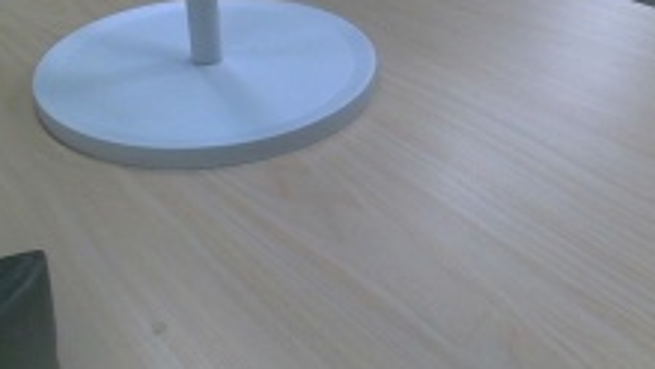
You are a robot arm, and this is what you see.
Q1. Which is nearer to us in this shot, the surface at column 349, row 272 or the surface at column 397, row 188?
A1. the surface at column 349, row 272

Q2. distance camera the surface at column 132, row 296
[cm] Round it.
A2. about 25 cm

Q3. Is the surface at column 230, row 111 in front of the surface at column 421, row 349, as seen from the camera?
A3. no

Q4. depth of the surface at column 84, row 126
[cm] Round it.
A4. about 34 cm

